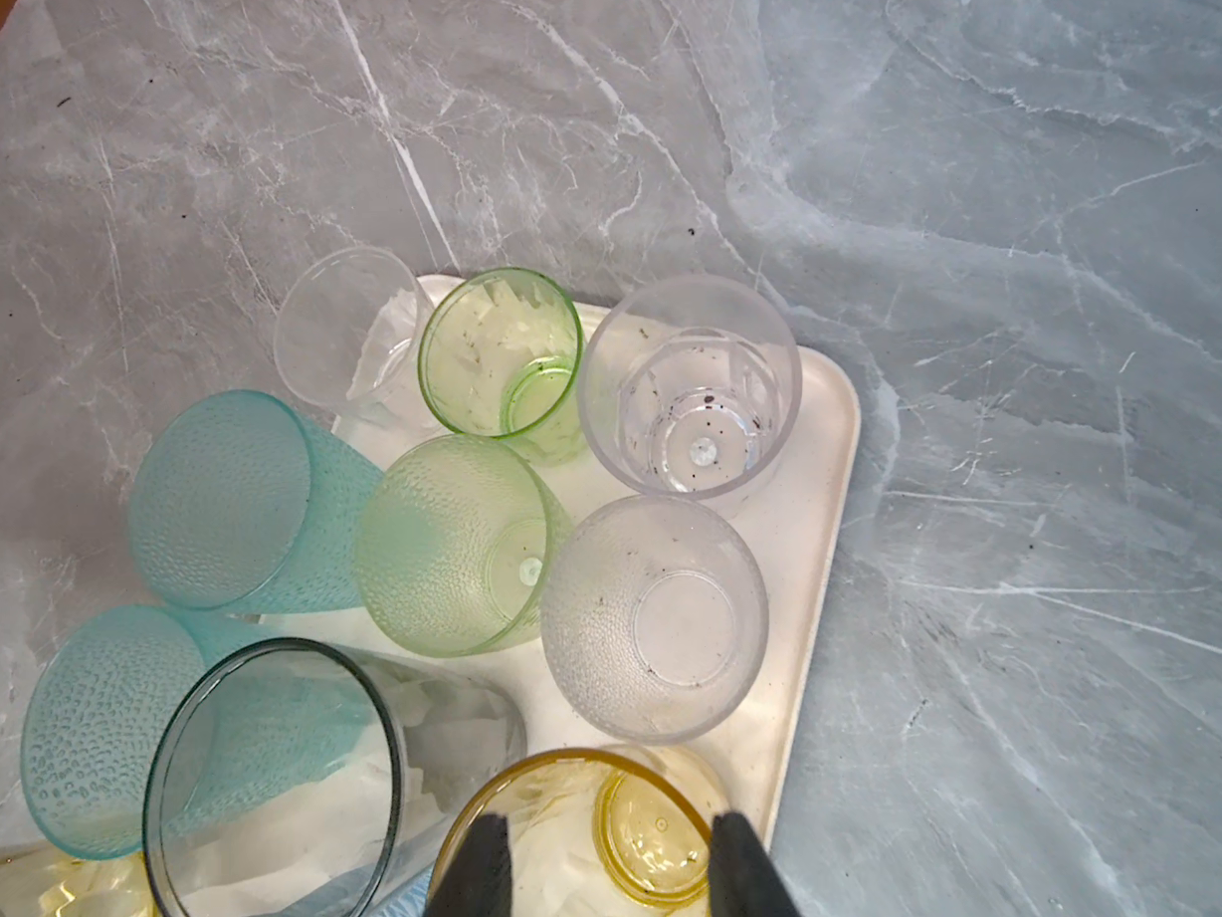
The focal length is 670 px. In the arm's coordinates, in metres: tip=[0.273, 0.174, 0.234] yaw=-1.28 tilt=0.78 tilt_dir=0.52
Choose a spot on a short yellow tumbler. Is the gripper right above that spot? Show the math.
Short yellow tumbler: pixel (655, 848)
Spot straight below the gripper: (723, 731)
Error right in the picture: about -0.032 m
Error up in the picture: about -0.045 m
Picture right, in the arm's axes = (cos(yaw), sin(yaw)) = (cos(-1.28), sin(-1.28)) = (0.287, -0.958)
Picture up, in the arm's axes = (-sin(yaw), cos(yaw)) = (0.958, 0.287)
Move = error right * picture right + error up * picture up = -0.032 * (0.287, -0.958) + (-0.045) * (0.958, 0.287) = (-0.052, 0.018) m
New position = tip + move = (0.273, 0.174) + (-0.052, 0.018) = (0.221, 0.192) m
Distance to move = sqrt((-0.052)^2 + 0.018^2) = 0.055 m
Lined up (within 0.02 m)? 0.055 >= 0.02, so no
